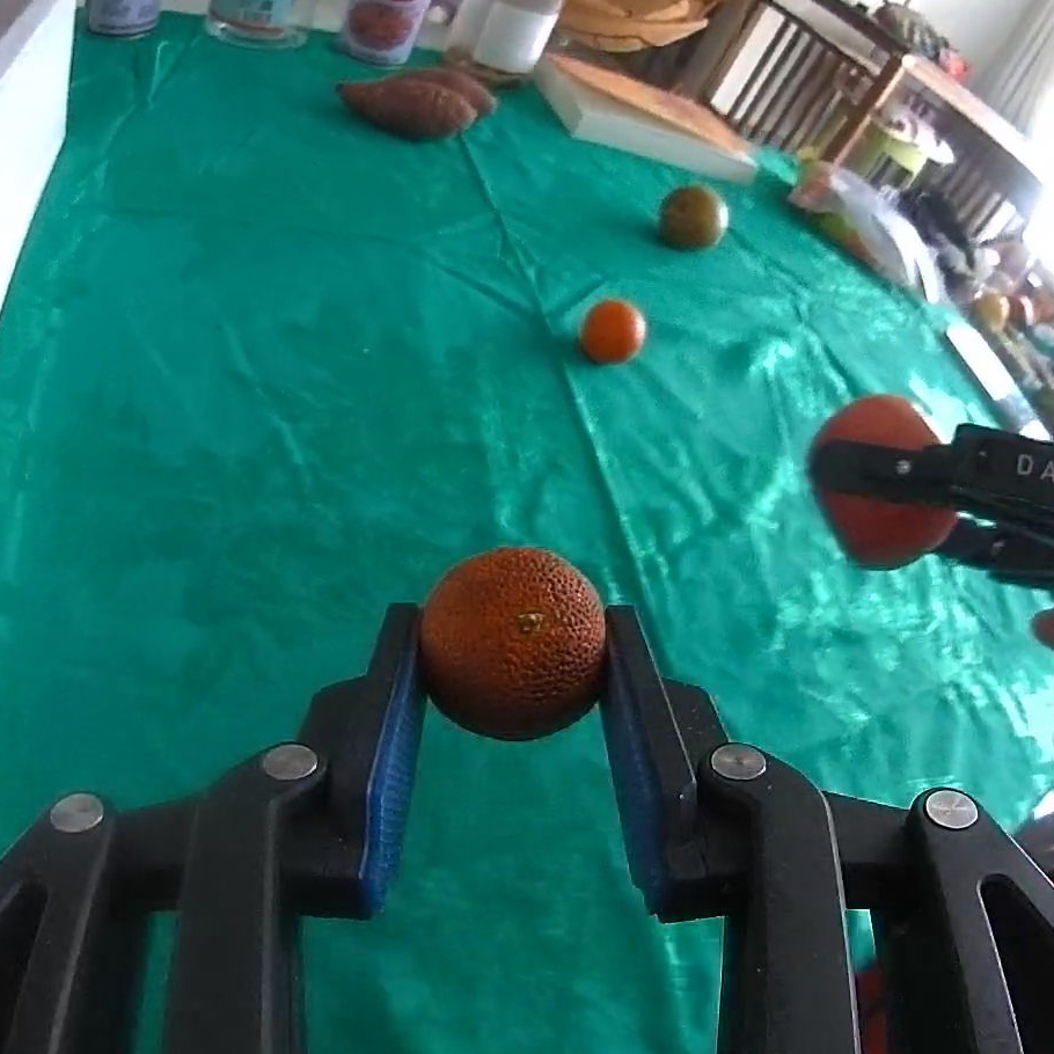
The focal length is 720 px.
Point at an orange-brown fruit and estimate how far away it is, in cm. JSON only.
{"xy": [512, 629], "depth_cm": 10.4}
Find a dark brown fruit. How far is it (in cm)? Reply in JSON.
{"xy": [422, 111], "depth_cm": 43.5}
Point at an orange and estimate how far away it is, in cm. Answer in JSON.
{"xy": [615, 326], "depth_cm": 35.5}
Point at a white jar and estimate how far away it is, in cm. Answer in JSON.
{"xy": [512, 7], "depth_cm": 52.1}
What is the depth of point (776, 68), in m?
2.112
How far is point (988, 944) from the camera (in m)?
0.041
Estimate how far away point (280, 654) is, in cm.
21.3
